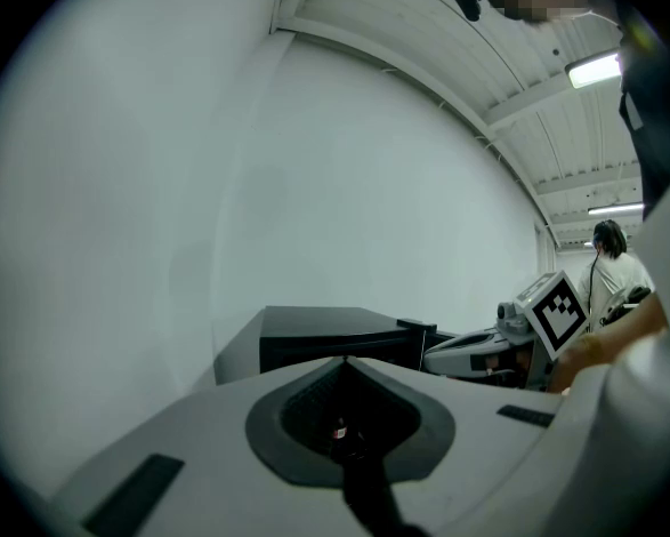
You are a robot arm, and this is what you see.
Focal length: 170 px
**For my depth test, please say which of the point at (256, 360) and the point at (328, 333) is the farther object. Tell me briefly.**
The point at (256, 360).

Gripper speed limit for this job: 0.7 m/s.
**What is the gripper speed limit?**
The gripper speed limit is 0.7 m/s.

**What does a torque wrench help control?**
How tightly a bolt is fastened

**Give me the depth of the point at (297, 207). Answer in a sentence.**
The depth is 63.5cm.

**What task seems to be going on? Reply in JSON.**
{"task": "unclear", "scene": "people working with marker-tagged equipment in a white room"}

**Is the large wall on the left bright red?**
No, the wall on the left is white.

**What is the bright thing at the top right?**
It is a ceiling light.

